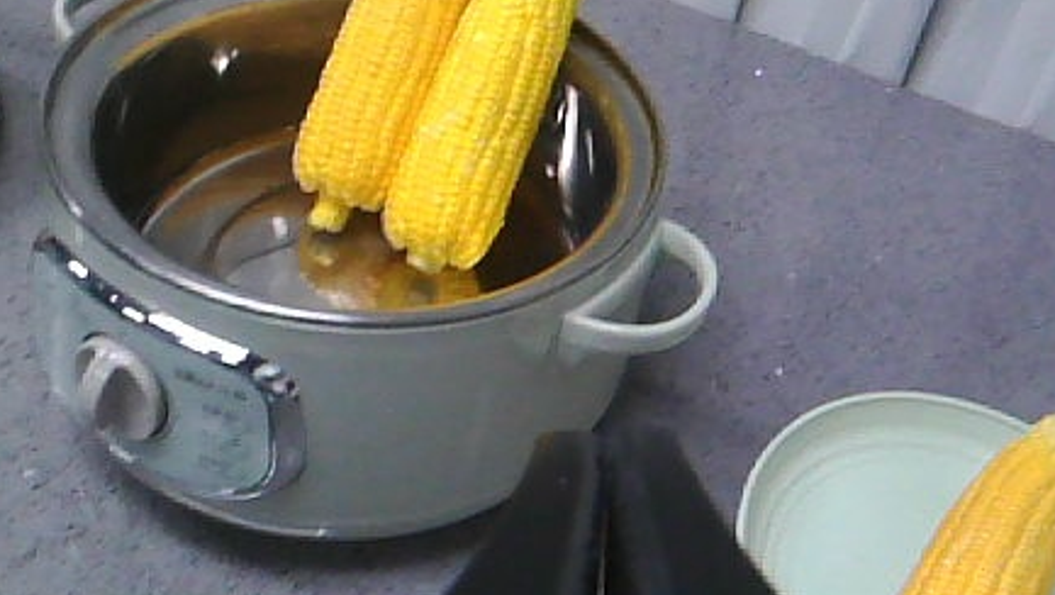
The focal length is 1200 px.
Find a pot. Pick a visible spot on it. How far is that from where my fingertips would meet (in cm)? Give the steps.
Where the fingertips would meet: at (608, 520), depth ≈ 12.0 cm
Pot: at (296, 384), depth ≈ 39.7 cm
Forward = object depth − fingertip depth = 39.7 − 12.0 = 27.7 cm
Right of the fingertips ≈ -10.2 cm
Down from the fingertips ≈ 2.4 cm
Straight-line distance = √(forward² + right² + down²) = √(27.7² + (-10.2)² + 2.4²) = 29.6 cm
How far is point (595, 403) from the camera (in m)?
0.483
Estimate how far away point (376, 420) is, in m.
0.411
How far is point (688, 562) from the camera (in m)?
0.090
